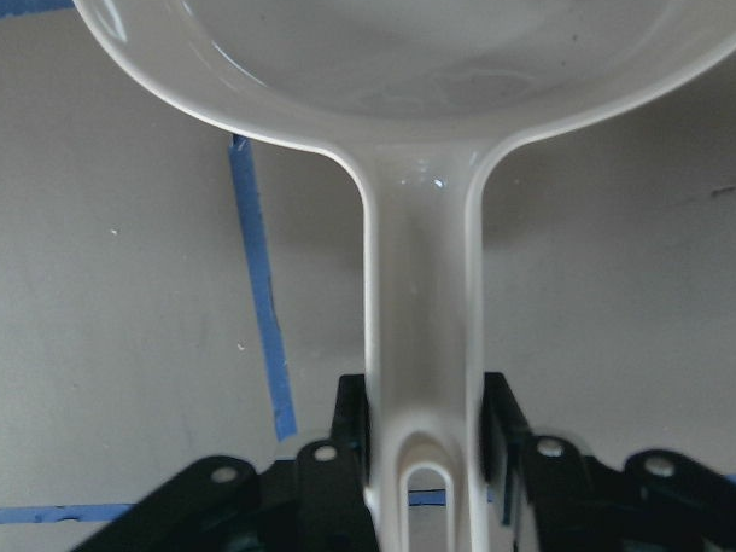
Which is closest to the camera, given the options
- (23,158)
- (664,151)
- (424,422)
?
(424,422)

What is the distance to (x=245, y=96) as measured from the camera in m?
0.186

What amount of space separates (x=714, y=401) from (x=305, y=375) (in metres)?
0.186

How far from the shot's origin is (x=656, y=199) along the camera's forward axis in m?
0.228

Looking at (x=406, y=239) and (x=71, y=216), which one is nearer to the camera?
(x=406, y=239)

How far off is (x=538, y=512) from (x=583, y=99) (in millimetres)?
118

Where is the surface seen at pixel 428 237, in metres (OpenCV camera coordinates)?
(0.017, -0.010, 0.153)

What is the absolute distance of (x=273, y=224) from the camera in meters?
0.246

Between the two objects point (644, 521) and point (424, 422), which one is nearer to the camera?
point (644, 521)

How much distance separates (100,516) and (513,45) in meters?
0.299

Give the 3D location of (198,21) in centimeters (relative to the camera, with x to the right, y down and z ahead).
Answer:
(-5.7, -8.6, 19.2)

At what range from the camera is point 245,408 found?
27.3 cm

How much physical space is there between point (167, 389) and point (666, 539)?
0.759 ft

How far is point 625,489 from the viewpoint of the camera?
0.103 m

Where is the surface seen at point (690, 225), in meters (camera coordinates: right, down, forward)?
(0.133, -0.021, 0.230)

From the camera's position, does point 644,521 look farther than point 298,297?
No

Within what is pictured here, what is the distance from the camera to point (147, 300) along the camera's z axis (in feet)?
0.859

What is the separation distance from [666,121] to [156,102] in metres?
0.206

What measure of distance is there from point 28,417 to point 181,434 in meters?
0.078

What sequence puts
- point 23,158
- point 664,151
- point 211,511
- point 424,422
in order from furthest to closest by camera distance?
point 23,158 → point 664,151 → point 424,422 → point 211,511

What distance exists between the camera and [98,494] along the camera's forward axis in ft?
0.968

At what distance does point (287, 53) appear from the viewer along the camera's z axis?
0.196m

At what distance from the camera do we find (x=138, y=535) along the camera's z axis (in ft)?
0.285
